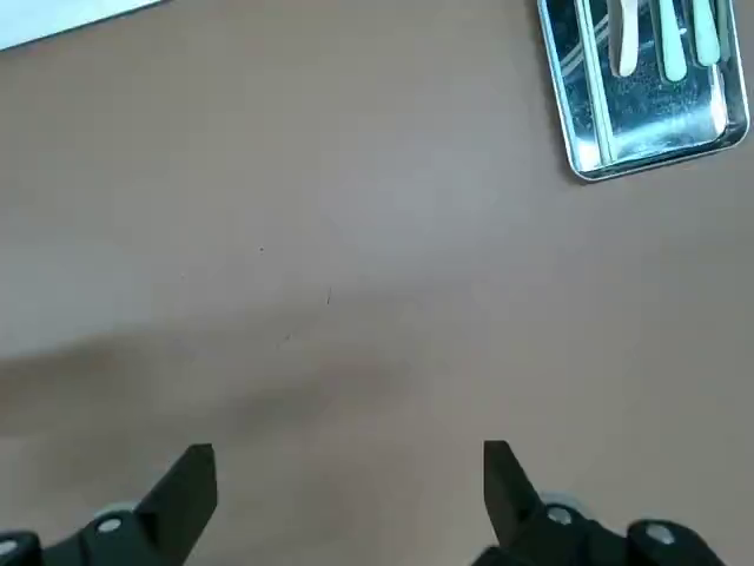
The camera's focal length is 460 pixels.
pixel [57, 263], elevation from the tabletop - 0.0 cm.
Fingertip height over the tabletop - 38.2 cm.
